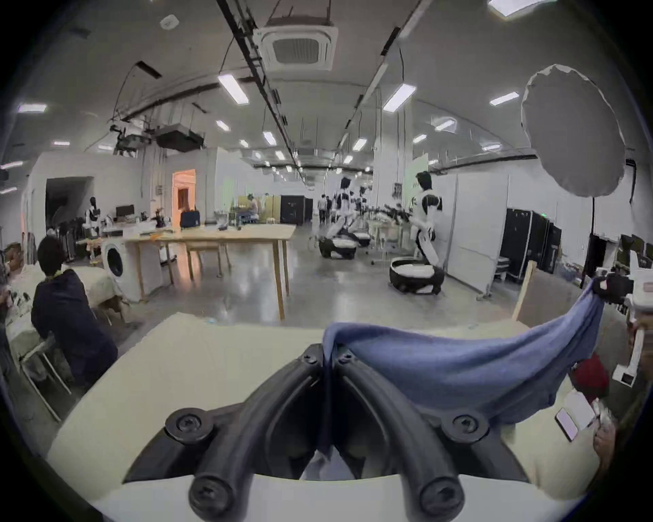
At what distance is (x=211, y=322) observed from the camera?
75.5cm

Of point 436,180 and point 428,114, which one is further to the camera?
point 428,114

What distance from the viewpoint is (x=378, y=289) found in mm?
2386

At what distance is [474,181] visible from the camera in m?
2.19

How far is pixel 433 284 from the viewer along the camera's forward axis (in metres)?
2.15

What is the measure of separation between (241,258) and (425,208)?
3.18 m

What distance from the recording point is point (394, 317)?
175.2 centimetres

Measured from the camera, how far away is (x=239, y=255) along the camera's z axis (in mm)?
3594

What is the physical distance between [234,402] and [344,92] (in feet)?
24.02

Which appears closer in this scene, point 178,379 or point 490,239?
point 178,379

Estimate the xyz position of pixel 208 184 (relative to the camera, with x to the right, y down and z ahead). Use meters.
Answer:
(-3.947, -2.589, 5.328)

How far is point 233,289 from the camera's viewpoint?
215.7 centimetres

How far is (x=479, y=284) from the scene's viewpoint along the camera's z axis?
2242 mm

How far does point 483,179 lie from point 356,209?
226.0 centimetres

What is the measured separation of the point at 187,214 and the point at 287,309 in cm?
150.8

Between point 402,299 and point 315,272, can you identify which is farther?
point 315,272

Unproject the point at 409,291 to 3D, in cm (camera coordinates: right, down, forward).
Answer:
(103.0, 36.7, 224.4)

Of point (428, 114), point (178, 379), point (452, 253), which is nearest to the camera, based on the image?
point (178, 379)

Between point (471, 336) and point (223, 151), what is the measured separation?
25.045 ft

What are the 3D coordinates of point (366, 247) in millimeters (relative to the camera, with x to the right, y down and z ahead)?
(984, -356, 4717)

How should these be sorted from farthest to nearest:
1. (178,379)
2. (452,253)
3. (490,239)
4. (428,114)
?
(428,114) > (452,253) > (490,239) > (178,379)

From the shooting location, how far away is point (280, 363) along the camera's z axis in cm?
59.1

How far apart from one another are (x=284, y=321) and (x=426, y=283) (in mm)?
1686
